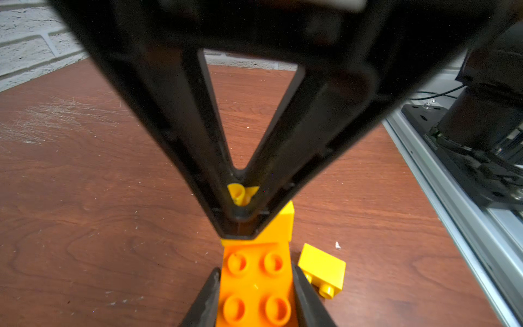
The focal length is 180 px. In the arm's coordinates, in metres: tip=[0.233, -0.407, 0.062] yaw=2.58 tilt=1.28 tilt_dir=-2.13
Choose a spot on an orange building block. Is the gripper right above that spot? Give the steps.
Orange building block: at (257, 292)
Going straight down, the gripper lands at: (257, 272)
Error right in the image: about 0.000 m
Error up in the image: about -0.011 m
Image right, in the arm's axes = (cos(yaw), sin(yaw)) = (cos(2.58), sin(2.58)) = (-0.846, 0.533)
Image up, in the arm's axes = (-sin(yaw), cos(yaw)) = (-0.533, -0.846)
Move = error right * image right + error up * image up = 0.000 * (-0.846, 0.533) + (-0.011) * (-0.533, -0.846) = (0.006, 0.009) m
New position = tip + move = (0.233, -0.407) + (0.006, 0.009) = (0.239, -0.398) m
Length of the move = sqrt(0.006^2 + 0.009^2) = 0.011 m
Lined up (within 0.02 m)? 0.011 < 0.02, so yes
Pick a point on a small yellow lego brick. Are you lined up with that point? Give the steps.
Small yellow lego brick: at (322, 267)
Going straight down, the gripper lands at: (257, 272)
Error right in the image: about 0.045 m
Error up in the image: about 0.014 m
Image right, in the arm's axes = (cos(yaw), sin(yaw)) = (cos(2.58), sin(2.58)) = (-0.846, 0.533)
Image up, in the arm's axes = (-sin(yaw), cos(yaw)) = (-0.533, -0.846)
Move = error right * image right + error up * image up = 0.045 * (-0.846, 0.533) + 0.014 * (-0.533, -0.846) = (-0.046, 0.012) m
New position = tip + move = (0.233, -0.407) + (-0.046, 0.012) = (0.187, -0.395) m
Length of the move = sqrt((-0.046)^2 + 0.012^2) = 0.048 m
Lined up (within 0.02 m)? 0.048 >= 0.02, so no
